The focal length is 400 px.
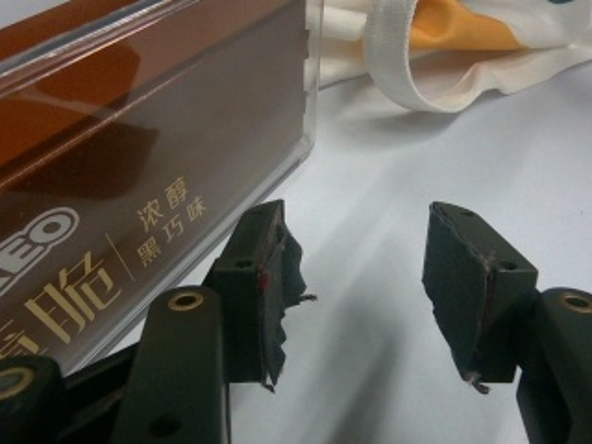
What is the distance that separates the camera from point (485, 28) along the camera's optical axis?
6.75 inches

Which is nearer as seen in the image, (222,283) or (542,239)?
(222,283)

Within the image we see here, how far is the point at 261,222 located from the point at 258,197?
0.190 feet

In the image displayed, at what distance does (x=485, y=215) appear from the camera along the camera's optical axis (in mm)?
147

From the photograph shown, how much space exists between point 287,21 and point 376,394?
10.8 centimetres

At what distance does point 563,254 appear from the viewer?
0.450 feet

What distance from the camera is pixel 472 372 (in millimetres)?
74

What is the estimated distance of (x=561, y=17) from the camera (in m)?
0.20

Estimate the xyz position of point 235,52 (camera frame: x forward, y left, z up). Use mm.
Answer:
(103, 15, 43)

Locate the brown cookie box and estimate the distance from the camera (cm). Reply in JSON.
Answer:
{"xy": [93, 185], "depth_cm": 8.5}

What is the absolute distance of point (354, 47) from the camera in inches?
6.98

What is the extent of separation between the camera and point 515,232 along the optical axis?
0.468 feet

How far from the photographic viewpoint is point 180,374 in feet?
0.18

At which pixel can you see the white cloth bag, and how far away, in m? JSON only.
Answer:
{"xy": [446, 63], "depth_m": 0.196}

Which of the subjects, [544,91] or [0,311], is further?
[544,91]

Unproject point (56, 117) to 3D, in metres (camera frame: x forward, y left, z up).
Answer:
(0.072, 0.042, 0.018)

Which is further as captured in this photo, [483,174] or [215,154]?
[483,174]

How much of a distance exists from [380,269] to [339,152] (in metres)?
0.06

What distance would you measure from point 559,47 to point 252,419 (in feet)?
0.76
